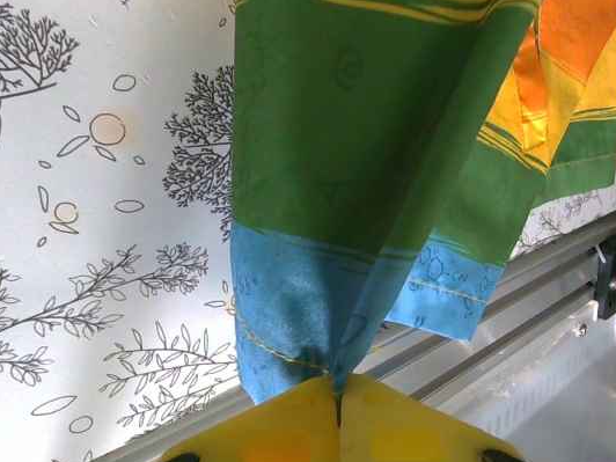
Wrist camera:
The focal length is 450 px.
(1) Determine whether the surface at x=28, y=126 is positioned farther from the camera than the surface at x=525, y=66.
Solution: No.
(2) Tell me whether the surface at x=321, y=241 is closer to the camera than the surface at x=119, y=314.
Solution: Yes.
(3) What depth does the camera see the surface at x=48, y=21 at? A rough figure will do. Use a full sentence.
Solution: Seen from the camera, the surface at x=48, y=21 lies at a depth of 12 cm.
